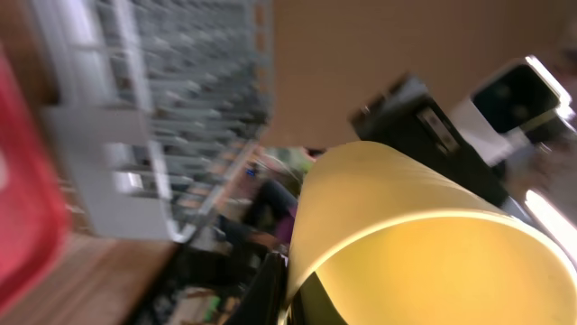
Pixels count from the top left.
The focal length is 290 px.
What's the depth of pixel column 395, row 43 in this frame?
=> 0.760 m.
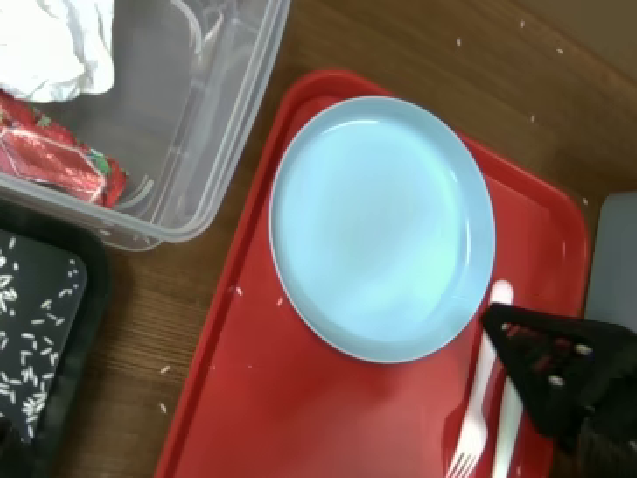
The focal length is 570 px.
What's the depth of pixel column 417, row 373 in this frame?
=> 0.414 m.
